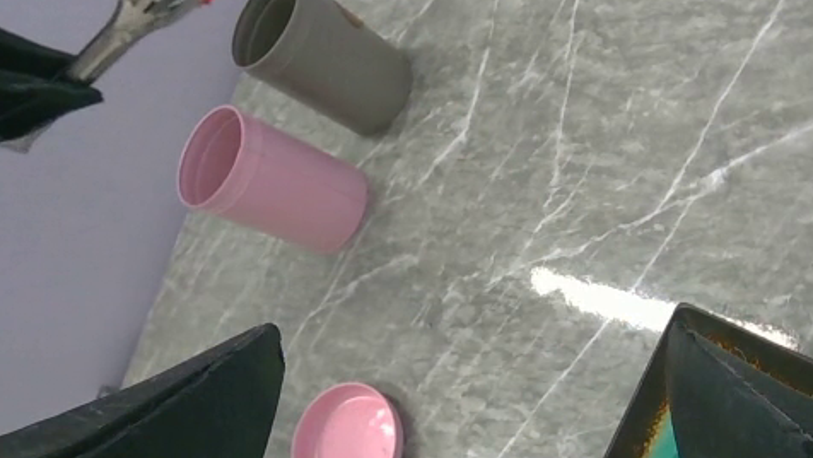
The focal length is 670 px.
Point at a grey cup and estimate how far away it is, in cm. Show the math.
Position in the image: (298, 40)
Edge pixels: (245, 9), (406, 100)
Span in the image = √((406 - 245)² + (100 - 9)²) = 185 px
Actual span ≈ 18.4 cm
Depth = focal length × actual span / span in the image = 670 × 18.4 / 185 = 66.6 cm
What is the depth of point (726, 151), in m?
0.497
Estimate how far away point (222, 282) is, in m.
0.843
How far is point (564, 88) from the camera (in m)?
0.605
